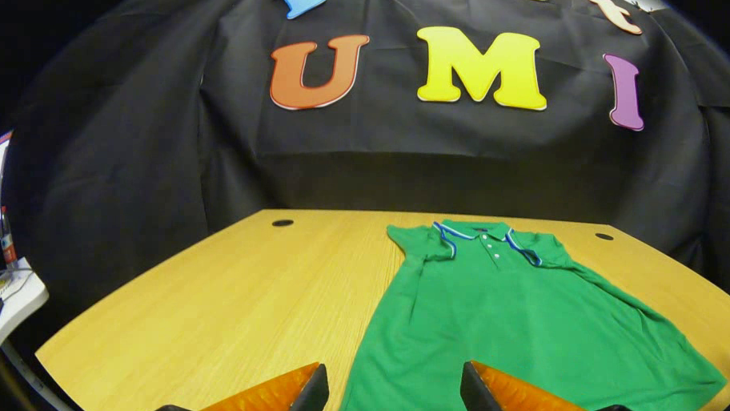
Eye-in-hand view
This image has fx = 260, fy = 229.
**For this image, determine the depth of point (519, 336).**
18.7 cm.

**I want to know how far the blue-and-white trimmed collar at (489, 229) is from the camera.**
I'd estimate 47.0 cm.

**Give the depth of the wooden table at (226, 307) relative to the camera.**
The camera is 26.1 cm from the wooden table at (226, 307).

**Q: distance between the blue-and-white trimmed collar at (489, 229) and the green polo shirt at (498, 331)?**
Best guess: 30.8 cm.

**Depth reading at point (436, 256)?**
Point (436, 256) sits about 36.8 cm away.

**Checking: how far is point (219, 77) from my camera right now?**
64.0 cm from the camera.

**Depth of the green polo shirt at (498, 331) from the viewer?**
The camera is 20.1 cm from the green polo shirt at (498, 331).

**From where the camera sits, does point (468, 359) lie nearer than point (309, 317)?**
Yes

